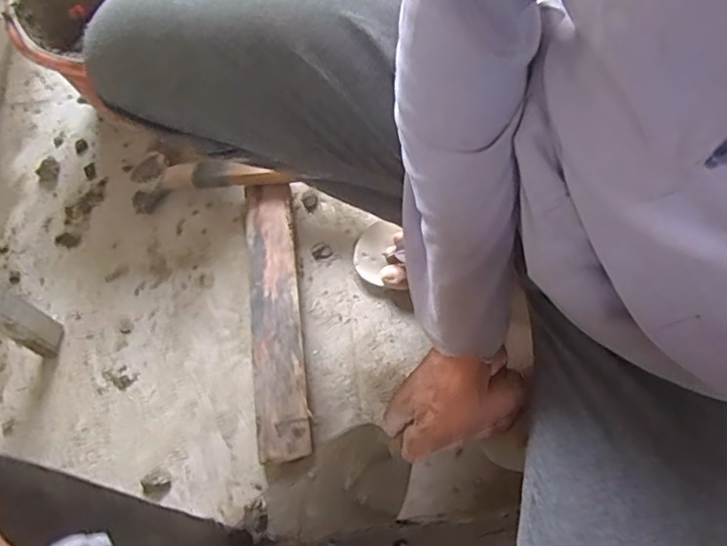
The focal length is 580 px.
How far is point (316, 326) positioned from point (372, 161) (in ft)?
0.895

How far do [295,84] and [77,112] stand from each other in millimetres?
517

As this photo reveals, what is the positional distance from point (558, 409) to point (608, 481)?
5.6 cm

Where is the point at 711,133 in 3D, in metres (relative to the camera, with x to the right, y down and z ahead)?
(0.119, -0.048, 0.199)

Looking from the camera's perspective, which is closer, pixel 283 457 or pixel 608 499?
pixel 608 499

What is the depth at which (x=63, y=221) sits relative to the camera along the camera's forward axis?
28.53 inches

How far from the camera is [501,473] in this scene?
0.592 m

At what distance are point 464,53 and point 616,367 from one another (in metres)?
0.208

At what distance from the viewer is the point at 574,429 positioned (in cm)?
35.9

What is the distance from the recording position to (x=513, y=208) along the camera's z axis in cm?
38.3

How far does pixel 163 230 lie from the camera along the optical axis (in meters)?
0.731

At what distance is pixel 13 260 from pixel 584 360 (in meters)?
0.657

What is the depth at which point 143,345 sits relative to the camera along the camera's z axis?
2.165 feet

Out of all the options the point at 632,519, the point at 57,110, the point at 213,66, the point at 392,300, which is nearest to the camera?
the point at 632,519

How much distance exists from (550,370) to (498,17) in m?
0.229

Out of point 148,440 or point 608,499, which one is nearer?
point 608,499

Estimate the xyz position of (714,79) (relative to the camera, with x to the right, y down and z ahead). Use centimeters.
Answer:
(11.2, -6.2, 18.7)

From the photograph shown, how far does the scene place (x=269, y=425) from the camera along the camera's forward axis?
0.590 m

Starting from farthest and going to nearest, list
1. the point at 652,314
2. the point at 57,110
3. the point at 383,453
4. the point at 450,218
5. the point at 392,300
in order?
the point at 57,110 → the point at 392,300 → the point at 383,453 → the point at 450,218 → the point at 652,314

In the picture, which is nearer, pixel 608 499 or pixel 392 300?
pixel 608 499

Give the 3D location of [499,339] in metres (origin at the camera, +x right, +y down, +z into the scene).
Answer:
(0.098, 0.048, 0.421)

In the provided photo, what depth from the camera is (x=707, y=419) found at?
33.0 centimetres

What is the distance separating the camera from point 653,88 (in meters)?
0.209
